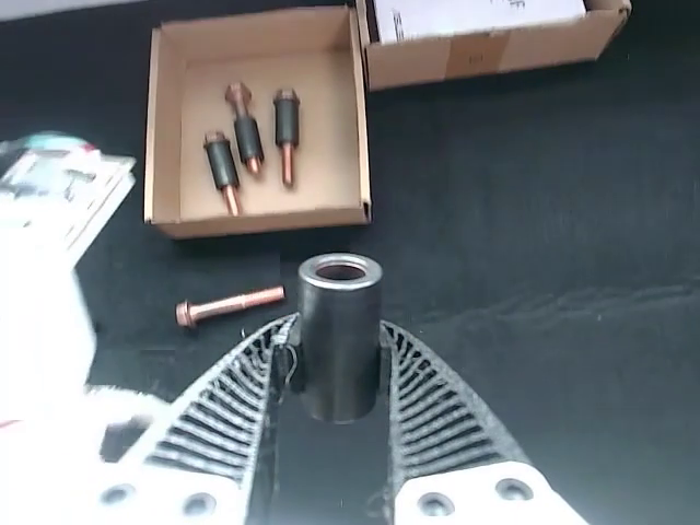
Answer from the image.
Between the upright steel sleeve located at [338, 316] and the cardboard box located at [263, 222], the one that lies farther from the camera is the cardboard box.
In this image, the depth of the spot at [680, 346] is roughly 323 millimeters.
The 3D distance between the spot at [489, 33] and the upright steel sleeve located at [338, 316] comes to 325 millimeters.
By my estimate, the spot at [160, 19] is 440 millimeters from the camera.
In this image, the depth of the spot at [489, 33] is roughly 363 millimeters.
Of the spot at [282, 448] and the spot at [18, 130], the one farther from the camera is the spot at [18, 130].
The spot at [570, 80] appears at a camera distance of 387 millimeters.
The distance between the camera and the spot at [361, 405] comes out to 121 millimeters.
